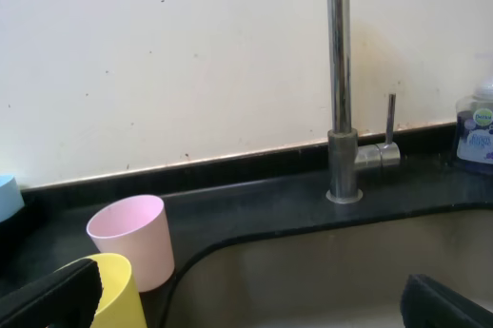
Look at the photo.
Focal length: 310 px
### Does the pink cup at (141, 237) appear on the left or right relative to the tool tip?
Left

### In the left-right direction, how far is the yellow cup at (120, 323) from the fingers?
Left: 91 millimeters

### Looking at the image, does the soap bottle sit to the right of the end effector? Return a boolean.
True

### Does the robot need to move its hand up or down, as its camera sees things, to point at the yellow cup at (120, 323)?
Down

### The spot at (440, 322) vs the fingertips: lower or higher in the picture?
Lower

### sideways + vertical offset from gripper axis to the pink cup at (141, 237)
Left: 110 millimeters, down: 120 millimeters

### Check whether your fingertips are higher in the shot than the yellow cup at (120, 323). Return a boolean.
True

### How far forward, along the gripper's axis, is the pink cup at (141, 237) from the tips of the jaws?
165 millimeters

